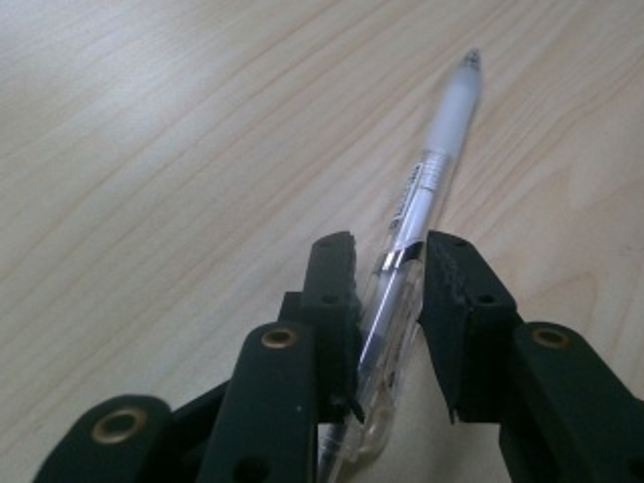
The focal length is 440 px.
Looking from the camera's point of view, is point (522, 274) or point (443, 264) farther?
point (522, 274)

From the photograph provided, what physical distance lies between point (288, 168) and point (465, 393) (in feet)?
0.291

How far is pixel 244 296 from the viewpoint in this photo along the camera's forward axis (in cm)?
11.8

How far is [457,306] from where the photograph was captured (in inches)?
2.89

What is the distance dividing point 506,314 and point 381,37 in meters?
0.133

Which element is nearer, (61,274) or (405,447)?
(405,447)

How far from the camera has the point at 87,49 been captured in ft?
0.541

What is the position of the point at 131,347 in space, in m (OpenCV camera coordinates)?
(-0.048, 0.027, 0.113)

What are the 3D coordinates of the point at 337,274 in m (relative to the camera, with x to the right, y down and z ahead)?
(0.003, 0.006, 0.082)

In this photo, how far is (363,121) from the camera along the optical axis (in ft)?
0.479

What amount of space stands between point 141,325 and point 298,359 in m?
0.067

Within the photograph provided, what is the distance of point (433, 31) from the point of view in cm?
16.7

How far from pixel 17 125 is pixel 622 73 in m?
0.214

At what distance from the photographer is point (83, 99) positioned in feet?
0.502

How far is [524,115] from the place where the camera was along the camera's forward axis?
146mm

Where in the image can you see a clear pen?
(429, 166)

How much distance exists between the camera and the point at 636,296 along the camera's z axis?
0.115 meters

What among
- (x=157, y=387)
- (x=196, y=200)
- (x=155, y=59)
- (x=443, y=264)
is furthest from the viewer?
(x=155, y=59)
